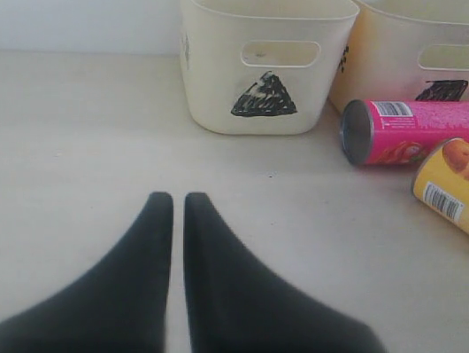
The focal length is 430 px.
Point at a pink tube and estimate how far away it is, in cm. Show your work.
Pixel: (406, 131)
Endpoints: (404, 102), (404, 163)
Size in pixels = 163 - 102 = 61 px
True size: about 6.2 cm
Depth = focal length * true size / size in pixels = 430 * 6.2 / 61 = 43.7 cm
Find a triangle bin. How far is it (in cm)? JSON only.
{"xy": [266, 53], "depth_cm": 57.0}
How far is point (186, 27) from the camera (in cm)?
48.9
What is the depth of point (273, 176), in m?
0.440
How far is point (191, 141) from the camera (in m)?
0.486
